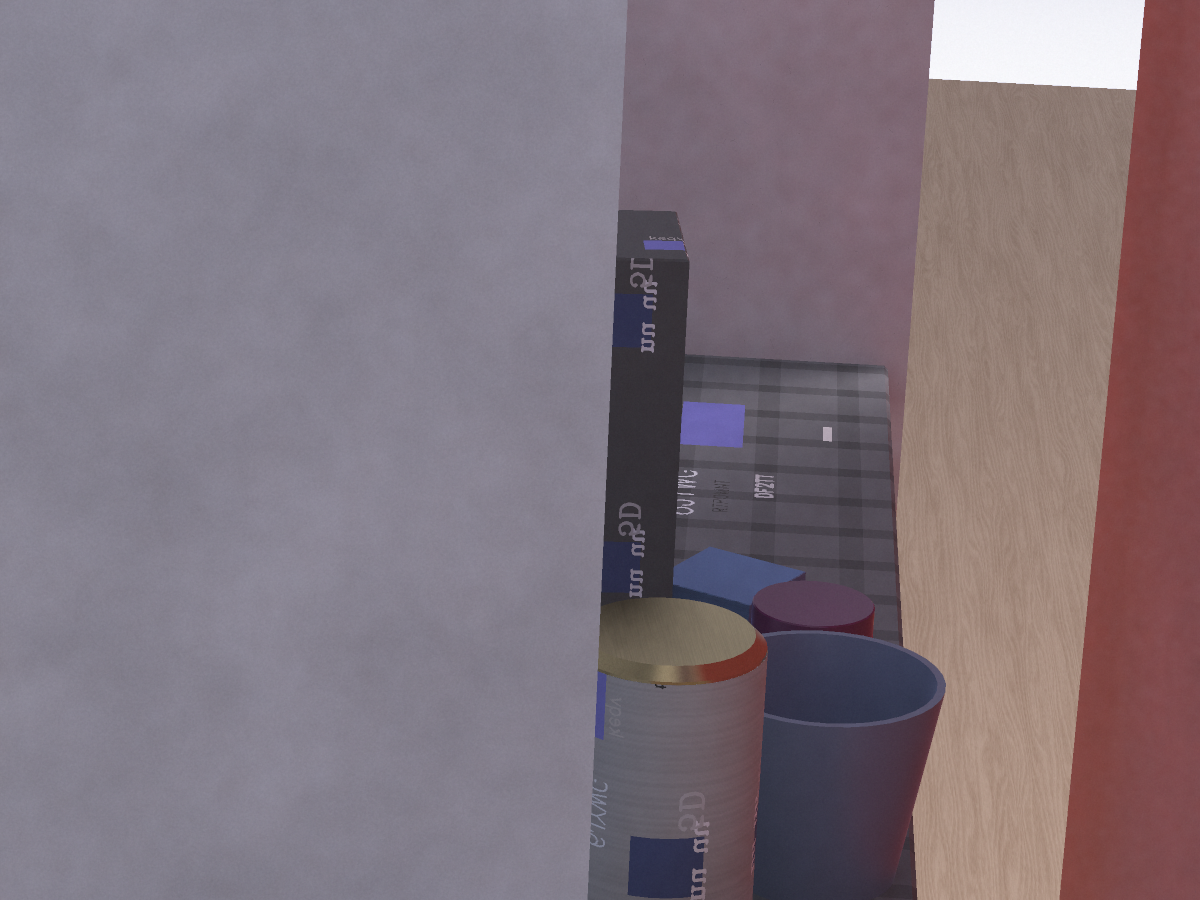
1. Which lies at the greater depth: the spot at <276, 430> or the cup at <840, 771>?
It's the cup at <840, 771>.
2. From the camera's point of view, is the spot at <612, 594> more than 3000 mm away?
no
3. What is the true 3D distance from the cup at <840, 771> to the spot at <612, 594>?
About 152 mm apart.
4. I'd like to know which is nearer the camera: the spot at <918, 782> or the spot at <925, 783>.
The spot at <918, 782>, by the look of it.
5. So is the spot at <51, 732> further from the camera than 490 mm, would you say?
yes
6. distance the spot at <581, 844> and the spot at <918, 782>
The distance is about 202 mm.
7. is the spot at <576, 717> further away than 600 mm from cam
yes
